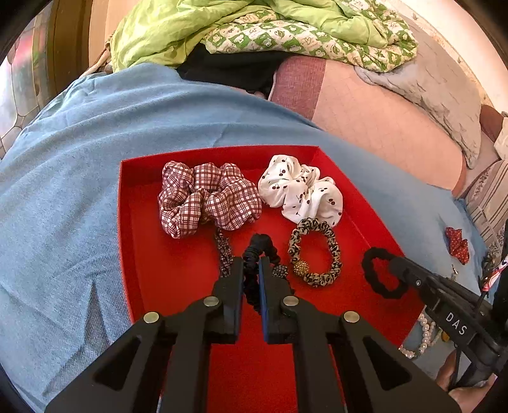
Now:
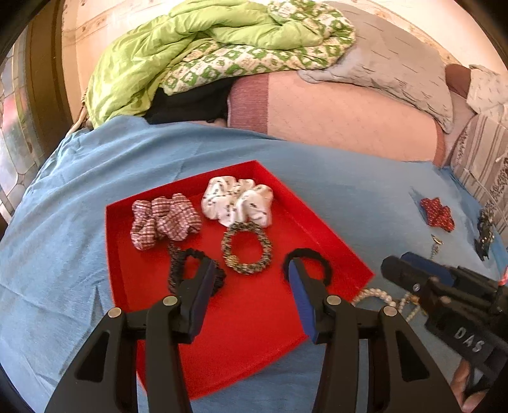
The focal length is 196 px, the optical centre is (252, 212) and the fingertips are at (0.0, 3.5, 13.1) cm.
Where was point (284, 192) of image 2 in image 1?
[350, 190]
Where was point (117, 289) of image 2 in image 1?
[132, 290]
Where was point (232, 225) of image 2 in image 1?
[304, 220]
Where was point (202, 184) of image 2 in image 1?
[255, 158]
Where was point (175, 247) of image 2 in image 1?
[223, 238]
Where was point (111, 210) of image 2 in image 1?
[128, 168]
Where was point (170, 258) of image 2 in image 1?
[218, 255]
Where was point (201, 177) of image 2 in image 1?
[254, 150]
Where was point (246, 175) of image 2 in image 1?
[304, 160]
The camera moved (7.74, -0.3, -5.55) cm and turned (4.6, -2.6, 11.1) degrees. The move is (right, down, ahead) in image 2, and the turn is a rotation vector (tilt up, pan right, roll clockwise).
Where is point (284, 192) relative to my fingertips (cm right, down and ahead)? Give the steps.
Match in image 1: (350, 190)
Lens distortion: too large to triangulate
Depth ~ 26.3 cm
Right of the camera = (x - centre x) * depth / focal length = (284 - 252) * 26.3 / 196 = 4.3 cm
Down from the camera = (y - centre y) * depth / focal length = (192 - 212) * 26.3 / 196 = -2.7 cm
From the fingertips = (right, down, depth) - fingertips = (4.3, -2.7, 26.3) - (0.0, 3.5, 13.1) = (4.3, -6.2, 13.2) cm
Between the fingers? no
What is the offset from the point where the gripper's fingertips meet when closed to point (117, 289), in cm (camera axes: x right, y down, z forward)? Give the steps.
Match in image 1: (132, 290)
Lens distortion: too large to triangulate
Depth ~ 14.5 cm
Right of the camera ~ -13.1 cm
Down from the camera ~ 7.5 cm
From the fingertips = (right, down, depth) - fingertips = (-13.1, 7.5, 14.5) - (0.0, 3.5, 13.1) = (-13.1, 4.0, 1.4) cm
Between the fingers? no
